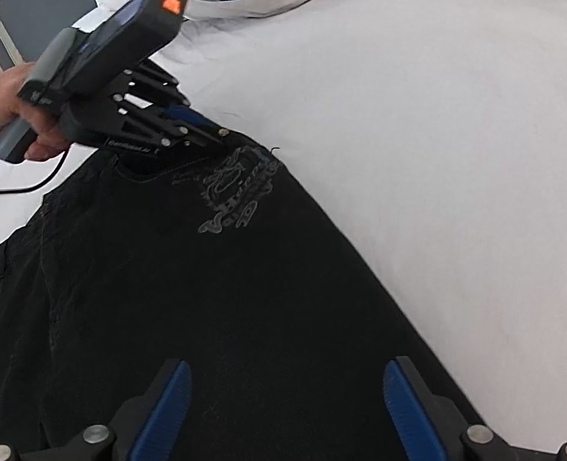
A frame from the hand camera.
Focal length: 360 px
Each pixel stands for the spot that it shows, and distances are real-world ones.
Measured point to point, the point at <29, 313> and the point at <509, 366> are 33.5 cm apart.
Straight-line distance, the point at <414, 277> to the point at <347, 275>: 3.4 cm.
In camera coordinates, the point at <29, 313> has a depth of 24.4 cm.
